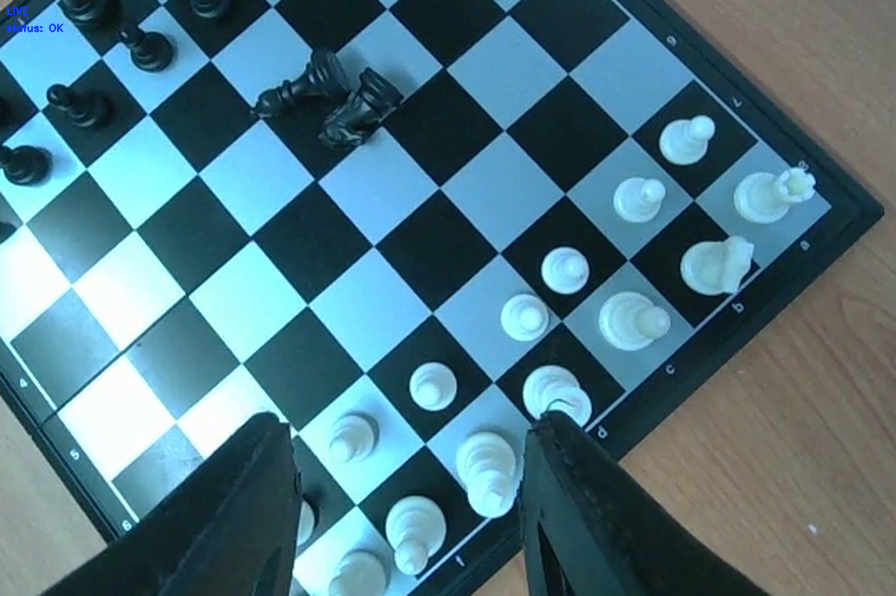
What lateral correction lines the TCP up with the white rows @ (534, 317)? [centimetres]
4.2 to the right
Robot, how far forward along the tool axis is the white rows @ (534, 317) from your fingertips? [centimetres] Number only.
11.3
